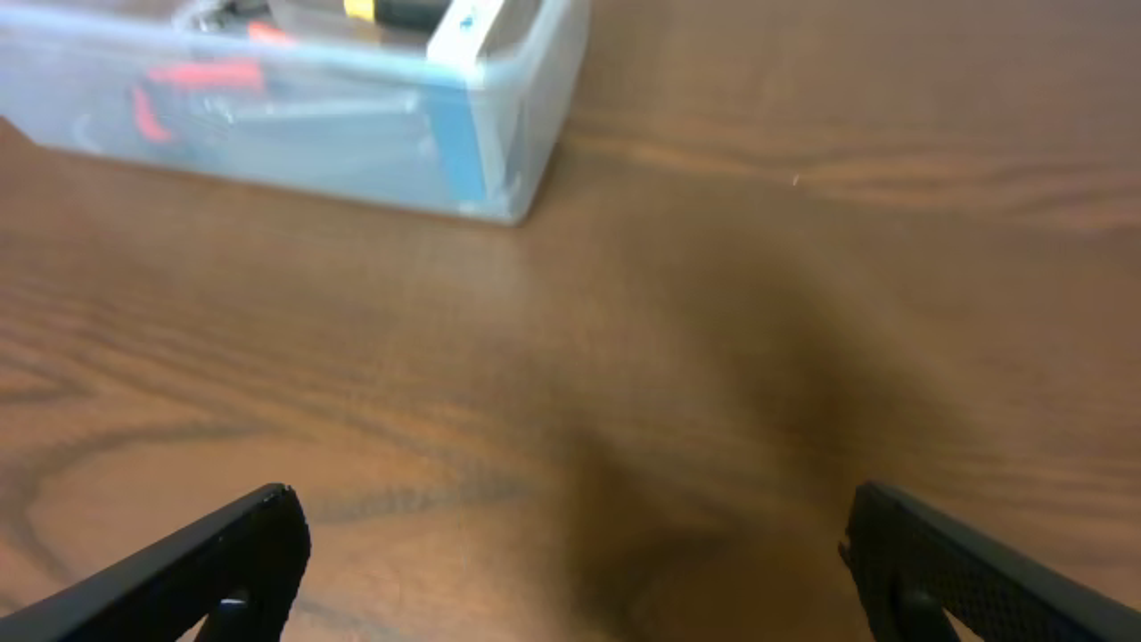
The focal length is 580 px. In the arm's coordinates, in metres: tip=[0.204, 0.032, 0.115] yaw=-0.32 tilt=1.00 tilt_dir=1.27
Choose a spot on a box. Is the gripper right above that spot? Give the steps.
Box: pixel (362, 113)
Where the gripper would land: (575, 615)
Error right in the image ≈ -0.089 m
Error up in the image ≈ 0.184 m
Image right, in the arm's axes = (cos(yaw), sin(yaw)) = (cos(-0.32), sin(-0.32)) = (0.949, -0.315)
Image up, in the arm's axes = (-sin(yaw), cos(yaw)) = (0.315, 0.949)
Move = error right × image right + error up × image up = -0.089 × (0.949, -0.315) + 0.184 × (0.315, 0.949) = (-0.027, 0.203) m
Target = tip + move = (0.204, 0.032) + (-0.027, 0.203) = (0.177, 0.235) m
Distance to move = √((-0.027)² + 0.203²) = 0.205 m
Lined up (within 0.02 m)? 0.205 ≥ 0.02, so no
